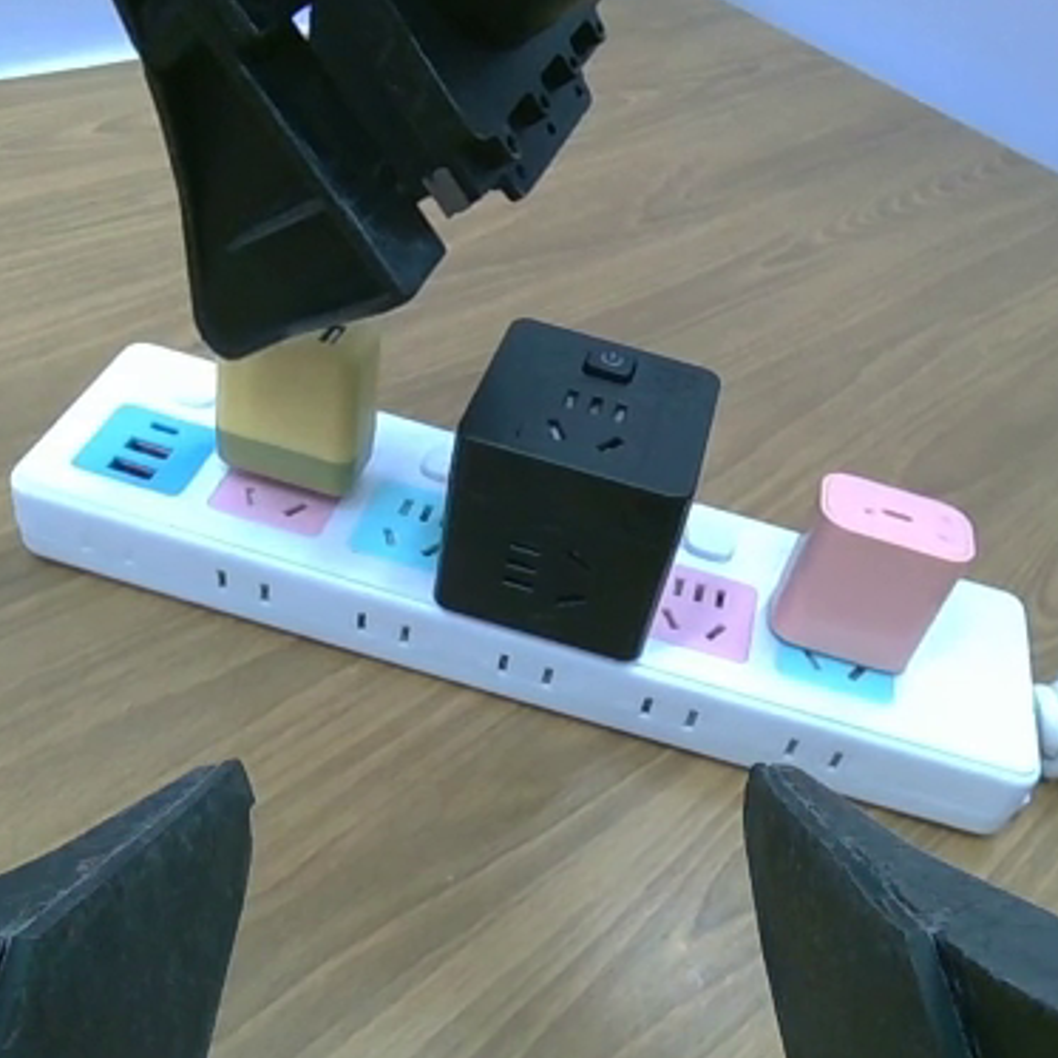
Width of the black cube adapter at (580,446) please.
That'd be about 2.2 inches.

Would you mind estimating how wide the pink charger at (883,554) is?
1.6 inches wide.

